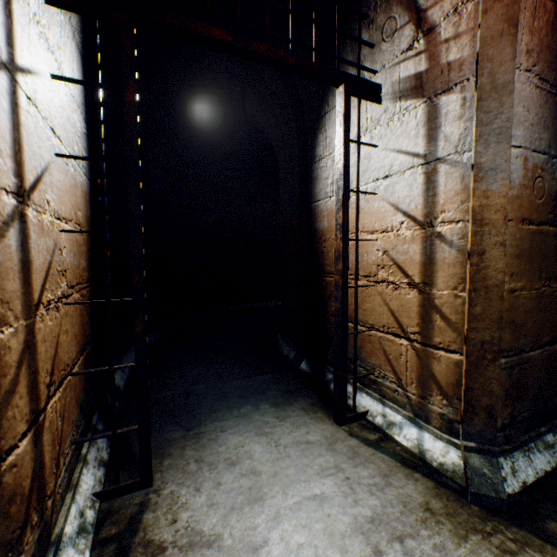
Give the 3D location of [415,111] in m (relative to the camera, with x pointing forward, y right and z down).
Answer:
(1.55, 0.76, -0.93)

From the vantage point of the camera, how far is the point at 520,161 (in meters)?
1.28

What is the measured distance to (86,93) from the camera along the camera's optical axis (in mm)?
1755

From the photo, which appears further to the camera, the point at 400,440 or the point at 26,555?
the point at 400,440

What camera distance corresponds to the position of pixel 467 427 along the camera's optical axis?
1.37 meters

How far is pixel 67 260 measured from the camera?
1228mm

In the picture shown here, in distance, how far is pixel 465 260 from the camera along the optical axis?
53.2 inches

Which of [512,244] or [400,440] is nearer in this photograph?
[512,244]

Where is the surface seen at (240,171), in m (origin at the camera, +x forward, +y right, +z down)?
(5.38, -0.73, -2.06)

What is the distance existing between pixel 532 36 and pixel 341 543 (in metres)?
2.29

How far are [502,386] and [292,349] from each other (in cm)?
188

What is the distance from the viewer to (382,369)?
184cm

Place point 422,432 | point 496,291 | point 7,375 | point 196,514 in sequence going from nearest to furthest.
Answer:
1. point 7,375
2. point 196,514
3. point 496,291
4. point 422,432

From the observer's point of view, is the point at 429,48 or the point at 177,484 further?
the point at 429,48

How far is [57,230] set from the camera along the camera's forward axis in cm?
111

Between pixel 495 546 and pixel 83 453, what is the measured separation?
1791 mm

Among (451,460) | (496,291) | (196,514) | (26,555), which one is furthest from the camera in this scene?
(451,460)

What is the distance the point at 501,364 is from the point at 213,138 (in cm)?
457

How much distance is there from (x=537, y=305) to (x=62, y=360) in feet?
7.26

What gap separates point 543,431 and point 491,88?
1.76 m

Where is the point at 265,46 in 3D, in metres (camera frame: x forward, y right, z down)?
(1.42, -0.06, -1.18)

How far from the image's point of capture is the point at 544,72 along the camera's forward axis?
1317 mm

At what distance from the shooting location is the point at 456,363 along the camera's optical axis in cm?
140
